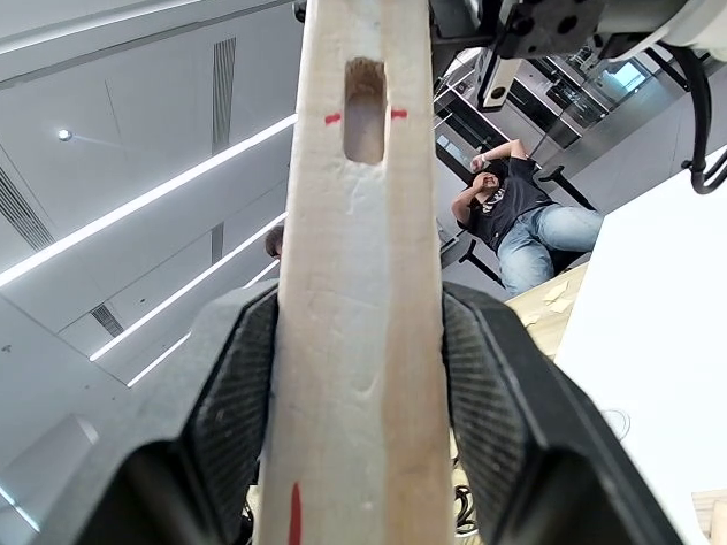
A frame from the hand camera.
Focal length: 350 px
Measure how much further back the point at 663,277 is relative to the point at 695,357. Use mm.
Just about 156 millimeters.
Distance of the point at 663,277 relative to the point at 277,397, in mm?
About 718 millimeters.
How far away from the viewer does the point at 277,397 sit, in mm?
I'd estimate 73 millimeters.
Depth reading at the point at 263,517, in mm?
The depth is 68 millimeters.
